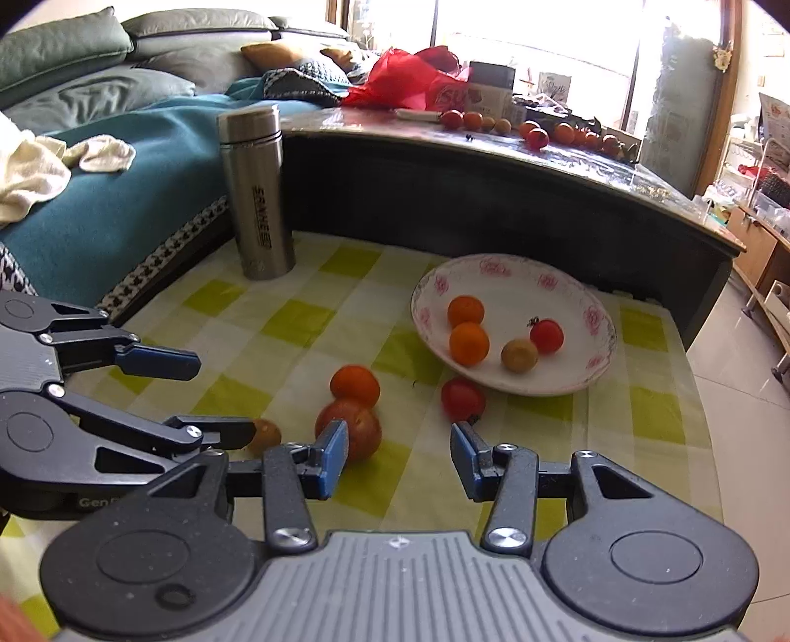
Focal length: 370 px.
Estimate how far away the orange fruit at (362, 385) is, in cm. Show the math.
Actual size: about 3.5 cm
Opposite edges: (332, 377), (380, 391)
Size in the image = sqrt((380 - 332)^2 + (391 - 377)^2) = 50 px
Depth = focal length * actual size / size in the image = 370 * 3.5 / 50 = 25.9 cm
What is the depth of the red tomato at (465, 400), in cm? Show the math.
Actual size: about 3.2 cm
Opposite edges: (440, 400), (485, 400)
Size in the image = 485 - 440 = 45 px
Depth = focal length * actual size / size in the image = 370 * 3.2 / 45 = 26.3 cm
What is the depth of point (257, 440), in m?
0.222
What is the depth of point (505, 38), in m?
1.846
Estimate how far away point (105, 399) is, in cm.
24.5
